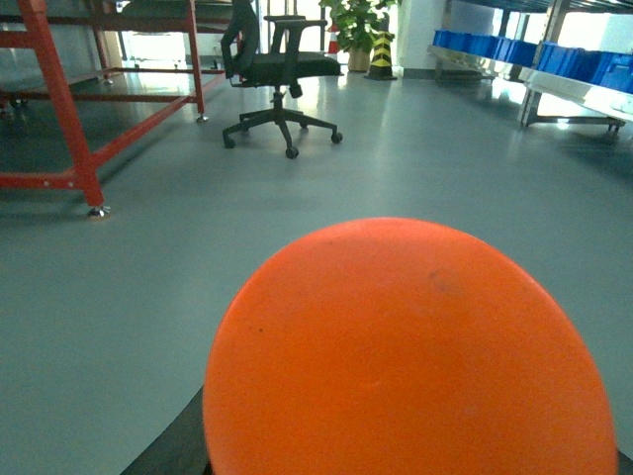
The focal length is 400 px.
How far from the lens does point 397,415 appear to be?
0.063 metres

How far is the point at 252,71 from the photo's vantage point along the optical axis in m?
1.915

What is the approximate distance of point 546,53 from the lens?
7.533 ft

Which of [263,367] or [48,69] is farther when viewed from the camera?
[48,69]

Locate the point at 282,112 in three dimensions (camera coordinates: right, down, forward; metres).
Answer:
(-0.227, -0.735, 2.197)

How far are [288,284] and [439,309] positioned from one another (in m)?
0.028

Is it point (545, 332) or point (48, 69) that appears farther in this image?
point (48, 69)

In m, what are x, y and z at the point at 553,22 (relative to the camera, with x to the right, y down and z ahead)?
(1.399, -1.362, 2.411)

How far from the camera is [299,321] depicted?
7.2 cm

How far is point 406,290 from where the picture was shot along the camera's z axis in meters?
0.073

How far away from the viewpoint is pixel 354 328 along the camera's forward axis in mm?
70

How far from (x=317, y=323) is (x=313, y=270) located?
0.037ft

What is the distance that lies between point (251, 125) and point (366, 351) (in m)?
2.250

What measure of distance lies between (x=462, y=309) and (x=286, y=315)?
0.104 feet

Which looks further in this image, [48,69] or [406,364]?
[48,69]

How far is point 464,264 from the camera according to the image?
0.075 meters

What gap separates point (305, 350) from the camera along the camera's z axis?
0.069 m

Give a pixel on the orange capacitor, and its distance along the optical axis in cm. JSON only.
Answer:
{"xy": [409, 356], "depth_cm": 6.7}
